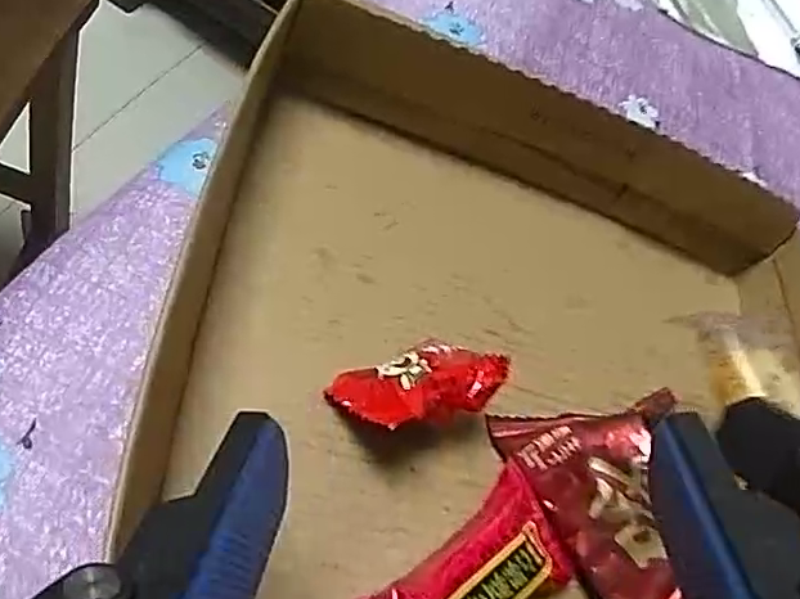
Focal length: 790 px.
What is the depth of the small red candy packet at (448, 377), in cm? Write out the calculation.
True size ≈ 4.1 cm
Edges: (342, 410), (508, 359)
Apparent size = √((508 − 342)² + (410 − 359)²) = 174 px
Depth = focal length × true size ÷ apparent size = 790 × 4.1 ÷ 174 = 18.6 cm
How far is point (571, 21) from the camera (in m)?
0.348
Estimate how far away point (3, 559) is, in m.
0.130
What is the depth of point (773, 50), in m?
0.450
